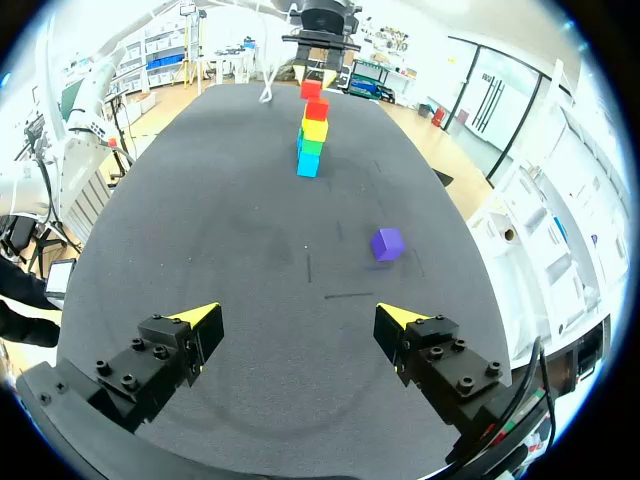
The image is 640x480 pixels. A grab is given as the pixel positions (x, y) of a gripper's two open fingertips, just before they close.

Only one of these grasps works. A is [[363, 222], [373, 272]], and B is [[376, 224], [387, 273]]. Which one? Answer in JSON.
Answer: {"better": "B", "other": "slips"}

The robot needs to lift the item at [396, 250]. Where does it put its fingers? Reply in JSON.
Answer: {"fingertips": [[362, 236], [408, 260]]}

